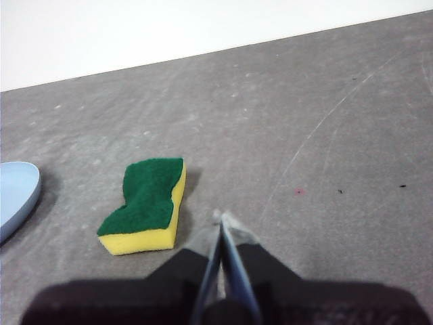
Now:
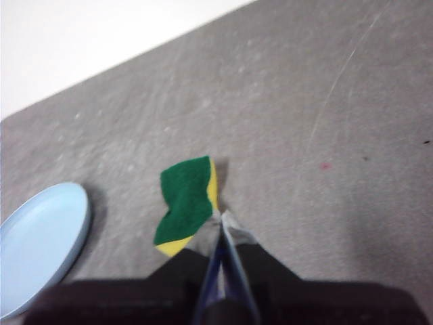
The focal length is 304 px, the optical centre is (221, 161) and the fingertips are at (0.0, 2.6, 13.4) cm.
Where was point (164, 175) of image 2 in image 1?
[130, 169]
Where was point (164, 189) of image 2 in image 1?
[126, 182]
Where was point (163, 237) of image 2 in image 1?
[109, 229]
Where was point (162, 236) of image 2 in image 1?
[108, 227]
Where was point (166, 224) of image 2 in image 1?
[117, 216]
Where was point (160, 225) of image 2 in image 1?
[110, 216]
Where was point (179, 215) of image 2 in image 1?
[135, 209]
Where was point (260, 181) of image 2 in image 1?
[229, 195]
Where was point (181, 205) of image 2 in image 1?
[139, 199]
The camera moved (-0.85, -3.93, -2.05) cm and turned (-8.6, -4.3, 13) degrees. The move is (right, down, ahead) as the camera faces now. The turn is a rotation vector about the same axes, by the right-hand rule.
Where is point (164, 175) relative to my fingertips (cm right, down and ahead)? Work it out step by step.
In image 1: (130, 169)
Lens distortion: small
Corrected for the turn = (130, 169) rotated by (8.6, 4.3, -13) degrees = (153, 141)
Disparity in y = 141 - 175 = -34 px
Pixels from centre = 141 - 161 = -20 px
Depth = (focal length * move down - pixels from centre * move ahead) / disparity = (304 * (-3.93) - (-20) * (-2.05)) / (-34) = (-1194.72 - 41) / (-34) = -1235.72 / (-34) = 36.3 cm
Right of the camera = (x - centre x) * depth / focal length = (164 - 221) * 36.3 / 304 = -6.8 cm
Down from the camera = (y - centre y) * depth / focal length = (175 - 161) * 36.3 / 304 = 1.7 cm
Offset = (right, down, depth) - fingertips = (-6.8, 1.7, 36.3) - (0.0, 2.6, 13.4) = (-6.8, -0.9, 22.9) cm
If I closed now, would that point be between the fingertips? no
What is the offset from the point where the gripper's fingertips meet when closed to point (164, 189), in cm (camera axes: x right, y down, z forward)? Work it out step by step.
In image 1: (126, 182)
Lens distortion: small
Corrected for the turn = (126, 182) rotated by (8.6, 4.3, -13) degrees = (153, 155)
Disparity in y = 155 - 189 = -34 px
Pixels from centre = 155 - 161 = -6 px
Depth = (focal length * move down - pixels from centre * move ahead) / disparity = (304 * (-3.93) - (-6) * (-2.05)) / (-34) = (-1194.72 - 12.3) / (-34) = -1207.02 / (-34) = 35.5 cm
Right of the camera = (x - centre x) * depth / focal length = (164 - 221) * 35.5 / 304 = -6.7 cm
Down from the camera = (y - centre y) * depth / focal length = (189 - 161) * 35.5 / 304 = 3.3 cm
Offset = (right, down, depth) - fingertips = (-6.7, 3.3, 35.5) - (0.0, 2.6, 13.4) = (-6.7, 0.7, 22.1) cm
If I closed now, would that point be between the fingertips? no
